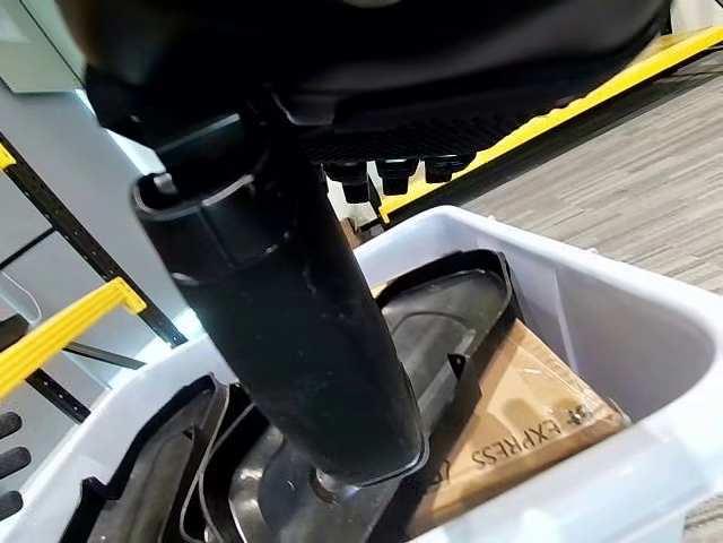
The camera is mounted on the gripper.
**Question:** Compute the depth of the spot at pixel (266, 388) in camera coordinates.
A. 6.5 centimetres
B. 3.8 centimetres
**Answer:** A

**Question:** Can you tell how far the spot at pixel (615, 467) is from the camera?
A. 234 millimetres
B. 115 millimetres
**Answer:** B

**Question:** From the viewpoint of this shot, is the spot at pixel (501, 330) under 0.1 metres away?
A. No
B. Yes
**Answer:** A

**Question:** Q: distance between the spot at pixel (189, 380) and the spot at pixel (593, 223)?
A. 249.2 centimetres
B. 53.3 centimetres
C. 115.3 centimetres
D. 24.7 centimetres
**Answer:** C

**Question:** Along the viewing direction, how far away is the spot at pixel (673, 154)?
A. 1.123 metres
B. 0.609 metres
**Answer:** A

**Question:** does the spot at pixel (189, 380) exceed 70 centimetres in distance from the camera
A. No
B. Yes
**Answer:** A

